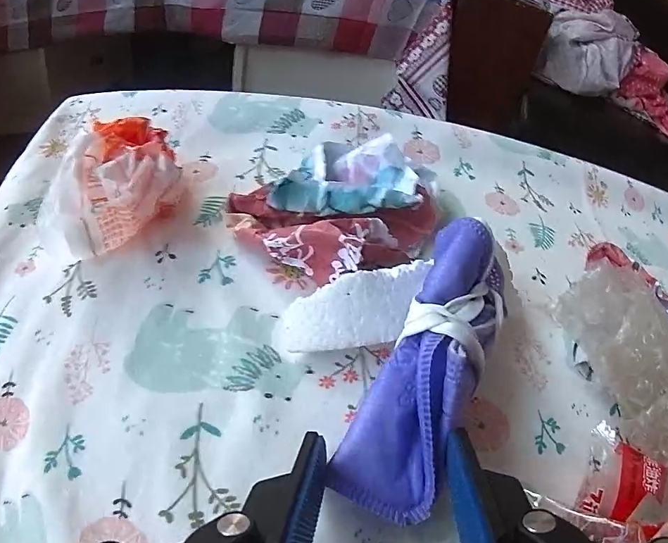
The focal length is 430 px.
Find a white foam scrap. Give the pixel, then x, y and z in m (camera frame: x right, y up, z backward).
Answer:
[350, 308], at (0.006, -0.013, -0.149)

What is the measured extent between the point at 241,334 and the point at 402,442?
0.07 meters

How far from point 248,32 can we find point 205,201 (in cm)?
73.9

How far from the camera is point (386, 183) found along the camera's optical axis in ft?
0.65

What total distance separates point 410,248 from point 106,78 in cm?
135.6

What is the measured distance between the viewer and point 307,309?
0.15 metres

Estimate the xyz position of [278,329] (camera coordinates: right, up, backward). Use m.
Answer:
(-0.021, -0.021, -0.159)

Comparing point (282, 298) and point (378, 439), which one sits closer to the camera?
point (378, 439)

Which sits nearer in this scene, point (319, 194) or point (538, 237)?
point (319, 194)

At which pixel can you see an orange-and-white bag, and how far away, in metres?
[117, 188], 0.154 metres

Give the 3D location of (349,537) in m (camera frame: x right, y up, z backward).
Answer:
(0.003, -0.078, -0.111)

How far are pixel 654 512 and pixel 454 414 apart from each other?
80 mm

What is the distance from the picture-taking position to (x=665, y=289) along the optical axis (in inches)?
8.75

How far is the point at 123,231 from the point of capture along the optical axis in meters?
0.17

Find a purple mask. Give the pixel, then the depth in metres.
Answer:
(434,364), 0.118 metres

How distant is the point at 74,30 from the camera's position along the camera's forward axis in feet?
2.45

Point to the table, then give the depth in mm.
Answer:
[40,392], 125 mm

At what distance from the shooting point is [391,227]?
0.596 ft

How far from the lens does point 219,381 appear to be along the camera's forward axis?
141 millimetres

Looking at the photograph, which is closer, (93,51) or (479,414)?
(479,414)

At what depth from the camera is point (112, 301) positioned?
157 millimetres

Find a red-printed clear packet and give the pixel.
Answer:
(645, 484)
